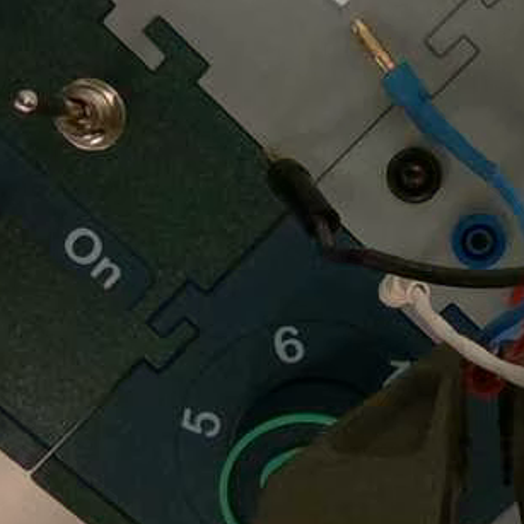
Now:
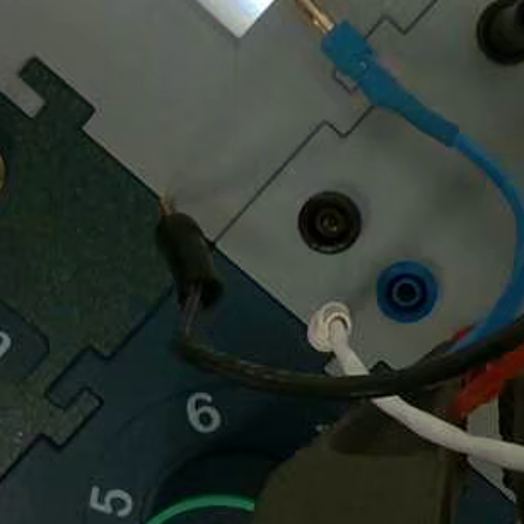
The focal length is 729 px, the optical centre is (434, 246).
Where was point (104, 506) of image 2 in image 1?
[195, 426]
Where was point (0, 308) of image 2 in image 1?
[113, 242]
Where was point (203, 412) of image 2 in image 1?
[290, 344]
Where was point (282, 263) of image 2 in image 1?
[369, 211]
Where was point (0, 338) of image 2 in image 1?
[111, 270]
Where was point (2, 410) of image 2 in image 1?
[109, 335]
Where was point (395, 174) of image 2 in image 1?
[474, 134]
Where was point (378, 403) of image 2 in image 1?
on the gripper
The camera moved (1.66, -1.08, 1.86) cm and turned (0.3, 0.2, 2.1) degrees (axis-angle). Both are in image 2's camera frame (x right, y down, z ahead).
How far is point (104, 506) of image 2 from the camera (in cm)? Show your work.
In image 1: (195, 426)
Lens distortion: small
With the camera's turn undone = (195, 426) rotated by (-0.3, -0.2, -2.1) degrees = (199, 439)
Parallax in x = 199 - 104 = 95 px
Pixels from centre = 199 - 434 = -235 px
Depth = (focal length * move right - pixels from centre * move ahead) / parallax = (729 * 1.66 - (-235) * 1.86) / 95 = (1210.14 - (-437.1)) / 95 = 1647.24 / 95 = 17.3 cm
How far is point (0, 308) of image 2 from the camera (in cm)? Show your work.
In image 1: (113, 242)
Lens distortion: small
With the camera's turn undone = (113, 242) rotated by (-0.3, -0.2, -2.1) degrees = (110, 258)
Parallax in x = 110 - 0 = 110 px
Pixels from centre = 110 - 434 = -324 px
Depth = (focal length * move right - pixels from centre * move ahead) / parallax = (729 * 1.66 - (-324) * 1.86) / 110 = (1210.14 - (-602.64)) / 110 = 1812.78 / 110 = 16.5 cm
